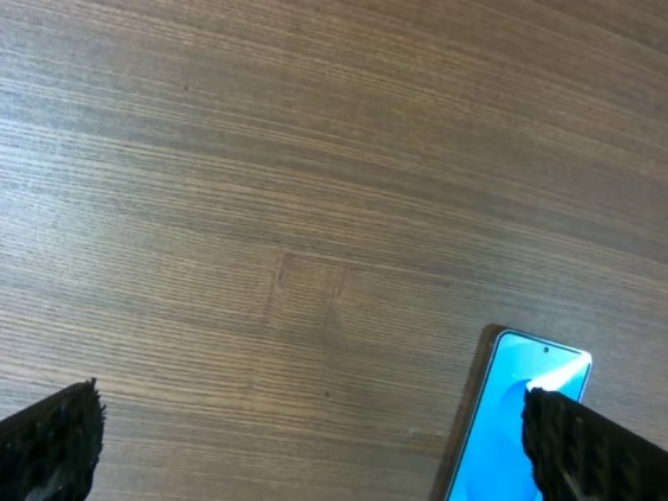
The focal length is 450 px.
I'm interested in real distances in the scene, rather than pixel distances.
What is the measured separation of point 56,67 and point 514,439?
0.35 meters

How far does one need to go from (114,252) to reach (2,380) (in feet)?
0.29

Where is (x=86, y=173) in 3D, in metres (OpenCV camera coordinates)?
(-0.133, -0.042, 0.238)

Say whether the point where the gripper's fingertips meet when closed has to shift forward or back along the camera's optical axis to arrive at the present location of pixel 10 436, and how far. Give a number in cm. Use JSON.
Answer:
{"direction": "back", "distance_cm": 2.7}

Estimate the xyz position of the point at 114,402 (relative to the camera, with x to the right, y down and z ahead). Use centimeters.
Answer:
(-12.2, 8.5, 24.5)

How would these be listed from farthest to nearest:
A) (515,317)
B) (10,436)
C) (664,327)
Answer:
1. (664,327)
2. (515,317)
3. (10,436)

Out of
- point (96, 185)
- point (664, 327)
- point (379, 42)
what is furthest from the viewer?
point (664, 327)

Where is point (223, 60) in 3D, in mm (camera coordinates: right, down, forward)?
(-62, -106, 250)

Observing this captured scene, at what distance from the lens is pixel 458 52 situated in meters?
0.28

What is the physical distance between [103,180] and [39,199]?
3.4cm

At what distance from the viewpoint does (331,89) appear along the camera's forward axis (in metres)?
0.26

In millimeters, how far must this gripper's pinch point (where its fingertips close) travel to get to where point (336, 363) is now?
179

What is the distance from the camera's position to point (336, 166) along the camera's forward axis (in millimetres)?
266

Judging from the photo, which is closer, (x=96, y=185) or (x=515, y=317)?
(x=96, y=185)

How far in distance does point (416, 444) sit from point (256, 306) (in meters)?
0.13

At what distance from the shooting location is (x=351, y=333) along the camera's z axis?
272 mm

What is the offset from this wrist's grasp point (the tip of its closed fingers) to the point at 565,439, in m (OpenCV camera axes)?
(0.047, 0.001, -0.011)

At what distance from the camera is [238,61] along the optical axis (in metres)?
0.25

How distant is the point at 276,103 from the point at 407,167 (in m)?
0.09

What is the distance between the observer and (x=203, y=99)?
249 millimetres

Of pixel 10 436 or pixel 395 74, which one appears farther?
pixel 395 74

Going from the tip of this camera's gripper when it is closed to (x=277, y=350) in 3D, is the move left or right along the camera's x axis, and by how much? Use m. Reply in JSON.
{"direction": "left", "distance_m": 0.029}

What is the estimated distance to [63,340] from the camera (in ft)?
0.78

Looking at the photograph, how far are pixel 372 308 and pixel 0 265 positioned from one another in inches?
8.09

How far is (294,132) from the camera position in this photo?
0.853 ft

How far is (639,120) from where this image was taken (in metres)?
0.31

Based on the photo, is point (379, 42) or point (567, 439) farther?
point (379, 42)
